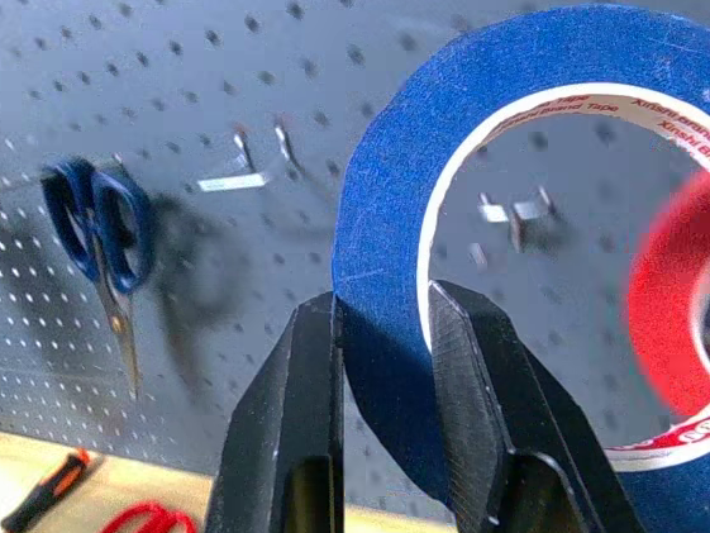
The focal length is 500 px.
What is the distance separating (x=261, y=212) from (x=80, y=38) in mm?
141

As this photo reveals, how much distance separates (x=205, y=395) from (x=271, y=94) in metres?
0.233

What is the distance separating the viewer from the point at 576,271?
228mm

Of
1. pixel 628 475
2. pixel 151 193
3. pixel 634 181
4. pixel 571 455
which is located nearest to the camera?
pixel 571 455

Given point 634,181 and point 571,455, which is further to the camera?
point 634,181

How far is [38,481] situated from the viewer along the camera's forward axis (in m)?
0.439

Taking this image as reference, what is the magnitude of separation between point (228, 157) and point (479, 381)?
0.231 m

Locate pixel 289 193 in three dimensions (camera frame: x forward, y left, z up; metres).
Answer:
(0.266, 0.035, 0.039)

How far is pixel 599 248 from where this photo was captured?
21.9 centimetres

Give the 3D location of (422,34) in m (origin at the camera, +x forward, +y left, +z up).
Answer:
(0.212, -0.028, 0.098)

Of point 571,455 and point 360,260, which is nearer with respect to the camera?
point 571,455

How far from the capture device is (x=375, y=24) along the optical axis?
0.217m

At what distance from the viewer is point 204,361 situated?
35.3cm

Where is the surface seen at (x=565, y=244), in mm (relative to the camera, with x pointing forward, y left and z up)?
(224, -93, 9)

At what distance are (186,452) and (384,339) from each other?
1.252 ft

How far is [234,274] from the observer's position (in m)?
0.306

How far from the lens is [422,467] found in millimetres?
96

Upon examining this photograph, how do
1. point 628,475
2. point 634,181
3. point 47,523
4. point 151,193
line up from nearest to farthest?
point 628,475, point 634,181, point 151,193, point 47,523

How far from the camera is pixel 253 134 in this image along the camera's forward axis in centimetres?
25.9

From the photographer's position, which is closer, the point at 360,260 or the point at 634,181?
the point at 360,260

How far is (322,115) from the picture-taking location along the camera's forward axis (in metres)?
0.242

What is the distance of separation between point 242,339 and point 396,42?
20.7cm
